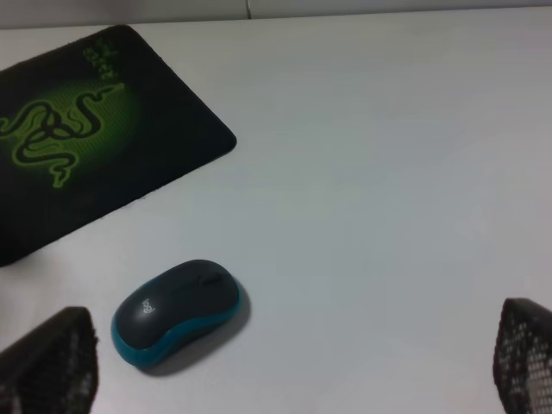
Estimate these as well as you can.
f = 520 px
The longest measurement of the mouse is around 0.096 m.
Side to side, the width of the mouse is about 0.056 m.
